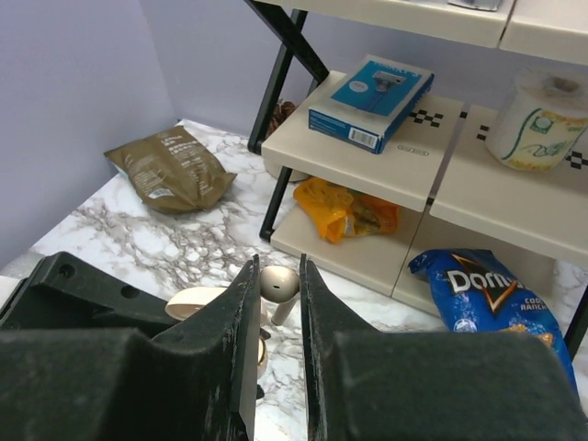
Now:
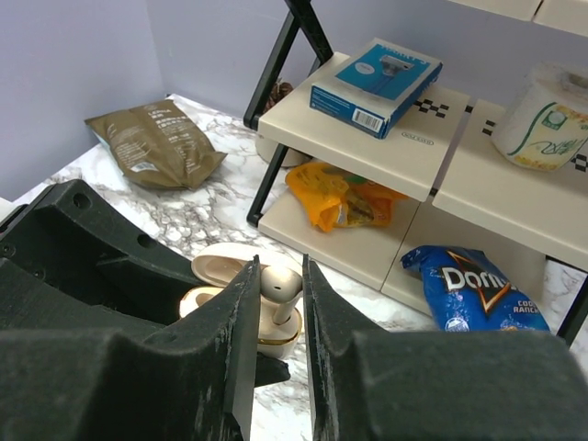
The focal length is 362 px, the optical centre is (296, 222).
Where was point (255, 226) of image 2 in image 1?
[268, 241]
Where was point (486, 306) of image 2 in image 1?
[493, 306]
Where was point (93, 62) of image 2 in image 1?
[107, 98]
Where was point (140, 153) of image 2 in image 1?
[156, 180]
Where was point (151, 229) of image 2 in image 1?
[171, 251]
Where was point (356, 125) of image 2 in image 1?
[352, 142]
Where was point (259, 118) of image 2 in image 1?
[261, 144]
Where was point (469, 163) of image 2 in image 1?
[464, 171]
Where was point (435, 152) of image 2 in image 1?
[430, 163]
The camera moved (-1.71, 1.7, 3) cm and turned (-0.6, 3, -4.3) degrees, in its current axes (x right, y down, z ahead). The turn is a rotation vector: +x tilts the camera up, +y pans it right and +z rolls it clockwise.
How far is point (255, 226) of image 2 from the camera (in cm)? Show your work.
Match in image 1: (268, 241)
Lens distortion: small
Without the rotation = (268, 241) rotated by (0.6, -3, 4.3) degrees = (248, 234)
Shift in y = 234 − 226 = 8 px, too small to triangulate
Estimated depth ≈ 63.8 cm
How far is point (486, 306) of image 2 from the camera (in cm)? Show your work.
Match in image 1: (493, 306)
Lens distortion: small
Without the rotation = (493, 306) rotated by (0.6, -3, 4.3) degrees = (462, 313)
Shift in x = 462 − 486 = -24 px
Pixels from centre = 462 − 296 = 166 px
Depth = (focal length × move right − pixels from centre × move ahead) ÷ shift = (362 × (-1.71) − 166 × 3) ÷ (-24) = (-619.02 − 498) ÷ (-24) = -1117.02 ÷ (-24) = 46.5 cm
